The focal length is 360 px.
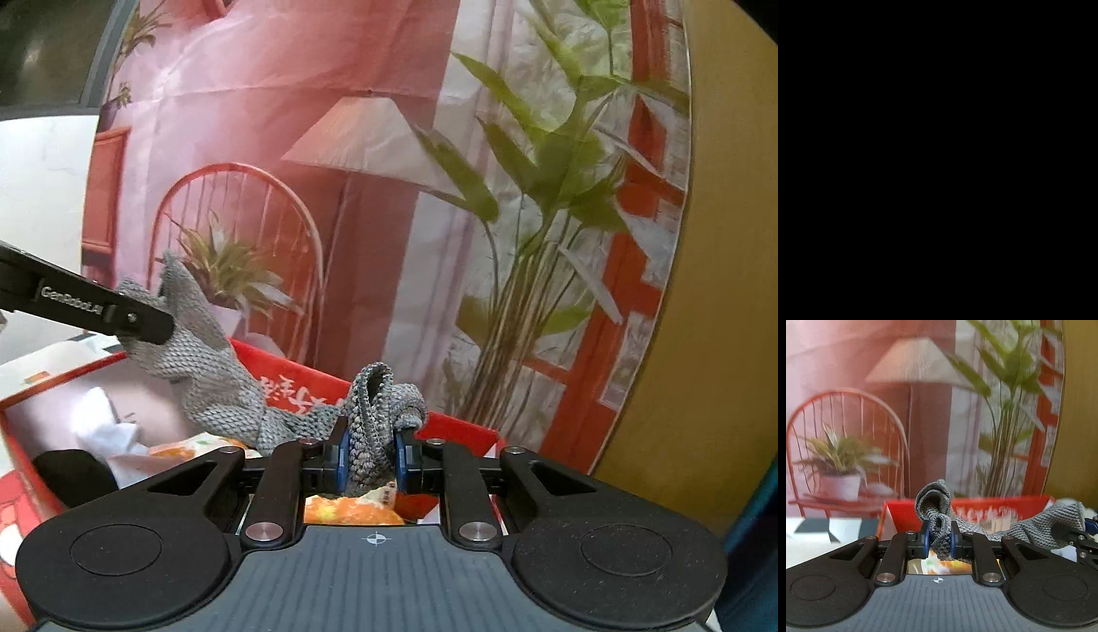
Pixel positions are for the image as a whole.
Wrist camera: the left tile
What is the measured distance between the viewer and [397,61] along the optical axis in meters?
0.433

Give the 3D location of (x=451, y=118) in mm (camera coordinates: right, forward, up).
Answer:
(110, 442, 317)

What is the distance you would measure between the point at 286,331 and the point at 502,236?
0.378 metres

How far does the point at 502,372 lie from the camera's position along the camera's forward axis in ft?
1.716

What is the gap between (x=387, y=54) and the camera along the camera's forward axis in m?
0.431

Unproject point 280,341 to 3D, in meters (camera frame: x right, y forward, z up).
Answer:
(-0.162, 0.617, -0.002)

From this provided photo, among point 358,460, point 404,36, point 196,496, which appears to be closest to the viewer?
point 196,496

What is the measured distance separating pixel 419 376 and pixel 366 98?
44.0 centimetres

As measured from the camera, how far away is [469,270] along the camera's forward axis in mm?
501

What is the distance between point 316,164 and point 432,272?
0.813ft

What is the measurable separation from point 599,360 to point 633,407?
0.106m

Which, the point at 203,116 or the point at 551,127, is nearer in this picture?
the point at 551,127

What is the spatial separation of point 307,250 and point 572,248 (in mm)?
402

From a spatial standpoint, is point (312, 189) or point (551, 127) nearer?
point (551, 127)

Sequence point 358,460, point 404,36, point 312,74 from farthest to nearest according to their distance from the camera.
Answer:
point 312,74
point 404,36
point 358,460

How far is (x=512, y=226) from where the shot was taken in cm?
46.5

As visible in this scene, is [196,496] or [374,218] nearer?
[196,496]

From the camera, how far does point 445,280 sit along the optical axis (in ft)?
1.690

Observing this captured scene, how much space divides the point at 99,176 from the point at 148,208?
0.258m

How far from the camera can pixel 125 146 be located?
23.85 inches

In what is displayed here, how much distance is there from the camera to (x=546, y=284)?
0.471 m

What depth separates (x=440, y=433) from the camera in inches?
10.99

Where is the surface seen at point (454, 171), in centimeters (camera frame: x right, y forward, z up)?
(11.2, 46.6, 23.8)
